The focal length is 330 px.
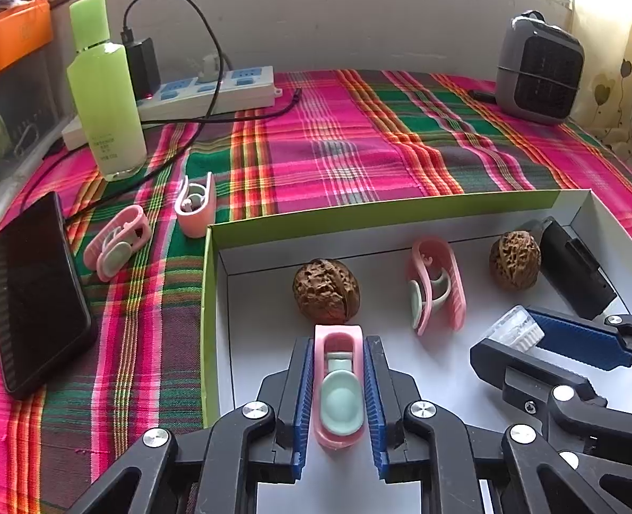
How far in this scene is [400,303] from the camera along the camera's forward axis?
0.150 meters

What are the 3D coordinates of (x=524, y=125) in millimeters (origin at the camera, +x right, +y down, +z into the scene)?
(244, -159, 308)

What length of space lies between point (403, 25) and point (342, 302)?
504mm

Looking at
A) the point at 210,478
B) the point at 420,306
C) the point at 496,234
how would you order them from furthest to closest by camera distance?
the point at 496,234 > the point at 420,306 > the point at 210,478

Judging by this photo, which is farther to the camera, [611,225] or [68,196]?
[68,196]

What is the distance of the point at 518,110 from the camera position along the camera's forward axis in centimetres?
31.0

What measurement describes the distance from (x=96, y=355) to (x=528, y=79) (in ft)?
1.514

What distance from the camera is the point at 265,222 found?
14.3cm

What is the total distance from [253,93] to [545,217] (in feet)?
0.919

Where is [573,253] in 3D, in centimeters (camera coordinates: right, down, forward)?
(14.3, -0.3, 14.1)

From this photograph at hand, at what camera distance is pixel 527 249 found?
136 millimetres

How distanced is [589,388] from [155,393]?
166 mm

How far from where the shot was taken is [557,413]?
69mm

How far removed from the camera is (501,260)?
0.478 feet

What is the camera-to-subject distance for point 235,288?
0.157 meters

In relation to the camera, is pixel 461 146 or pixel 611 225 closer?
pixel 611 225

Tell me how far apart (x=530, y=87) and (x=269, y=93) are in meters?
0.299

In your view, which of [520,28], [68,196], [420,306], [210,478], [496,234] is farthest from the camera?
[520,28]

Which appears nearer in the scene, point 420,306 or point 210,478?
point 210,478

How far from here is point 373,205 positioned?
147 mm

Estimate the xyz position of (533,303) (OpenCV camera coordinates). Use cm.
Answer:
(11.7, 2.5, 14.7)

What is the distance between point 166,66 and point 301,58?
21.1cm

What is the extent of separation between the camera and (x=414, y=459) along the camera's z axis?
6.3cm
